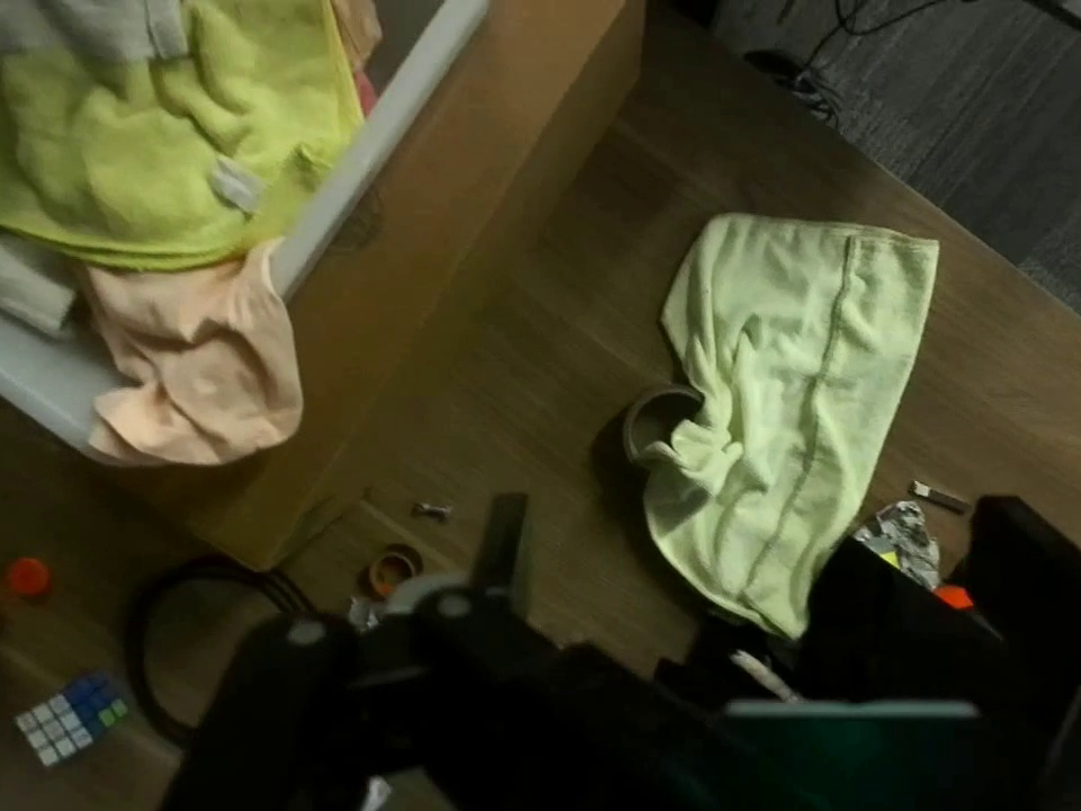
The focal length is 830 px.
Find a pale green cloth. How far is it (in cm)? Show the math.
Location: (796, 395)
Opposite edges: (694, 589), (831, 222)
Apparent size = √((831 − 694)² + (589 − 222)²) = 392 px
Actual size ≈ 36.6 cm
Distance = focal length × actual size / apparent size = 830 × 36.6 / 392 = 77.5 cm
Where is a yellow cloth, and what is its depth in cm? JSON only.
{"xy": [134, 146], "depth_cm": 44.1}
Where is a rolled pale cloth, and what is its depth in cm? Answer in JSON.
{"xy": [10, 276], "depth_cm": 45.2}
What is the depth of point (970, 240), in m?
0.767
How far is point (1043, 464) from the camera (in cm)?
79.4
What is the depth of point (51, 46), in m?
0.425
